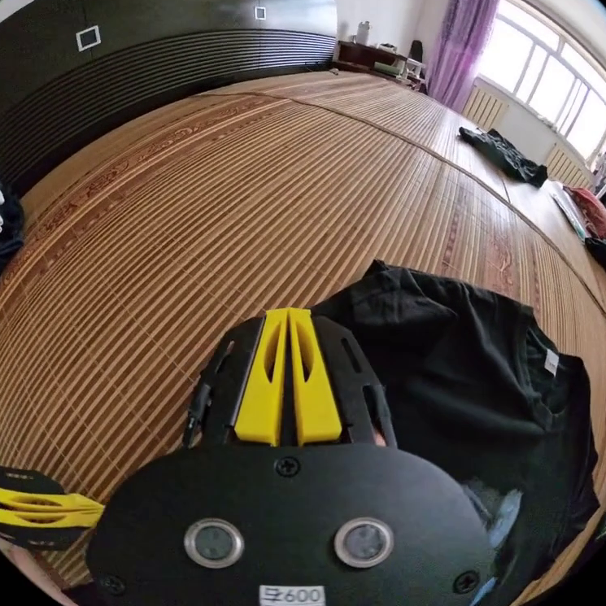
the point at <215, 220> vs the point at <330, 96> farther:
the point at <330, 96>
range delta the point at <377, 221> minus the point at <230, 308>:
83 mm
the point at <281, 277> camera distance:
273 mm
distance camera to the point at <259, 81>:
736 mm
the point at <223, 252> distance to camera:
279 mm
